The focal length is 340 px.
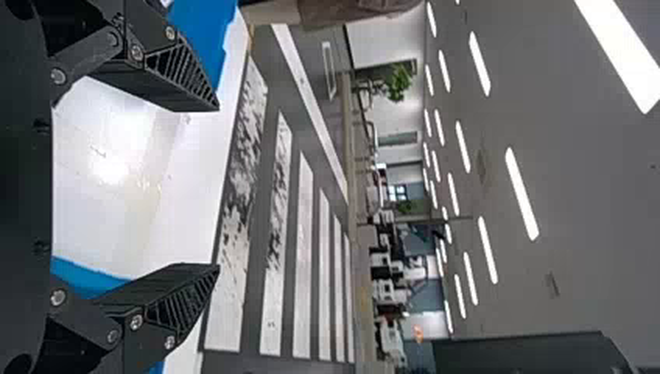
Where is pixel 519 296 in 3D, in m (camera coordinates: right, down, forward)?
(2.797, 1.696, 5.109)

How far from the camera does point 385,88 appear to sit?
10.142m

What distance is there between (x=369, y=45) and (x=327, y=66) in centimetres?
356.4

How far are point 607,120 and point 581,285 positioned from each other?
5.408 feet

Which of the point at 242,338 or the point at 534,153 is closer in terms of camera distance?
the point at 242,338

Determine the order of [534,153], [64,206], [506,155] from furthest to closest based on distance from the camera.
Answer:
[506,155] → [534,153] → [64,206]

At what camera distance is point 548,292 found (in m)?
4.000

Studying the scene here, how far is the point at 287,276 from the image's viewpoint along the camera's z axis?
314.5 cm

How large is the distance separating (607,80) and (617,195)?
878 millimetres

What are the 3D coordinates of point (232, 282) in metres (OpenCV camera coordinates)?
(-0.658, 0.625, 2.164)

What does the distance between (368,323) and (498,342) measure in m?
5.878

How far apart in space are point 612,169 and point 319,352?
3.387m

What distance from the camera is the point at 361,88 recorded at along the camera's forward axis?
33.002 ft

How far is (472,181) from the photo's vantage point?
283.47 inches

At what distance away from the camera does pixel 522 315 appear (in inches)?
200.35

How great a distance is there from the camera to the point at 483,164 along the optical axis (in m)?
6.286

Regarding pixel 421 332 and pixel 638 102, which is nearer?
pixel 638 102

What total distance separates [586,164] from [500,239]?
3126 mm

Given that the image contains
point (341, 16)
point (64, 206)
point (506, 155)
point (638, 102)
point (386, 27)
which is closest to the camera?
point (64, 206)

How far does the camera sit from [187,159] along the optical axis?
0.577 m

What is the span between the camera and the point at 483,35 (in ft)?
17.749

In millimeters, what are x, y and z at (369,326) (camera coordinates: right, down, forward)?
(704, 2892, 6914)

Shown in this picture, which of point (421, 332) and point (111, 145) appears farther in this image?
point (421, 332)
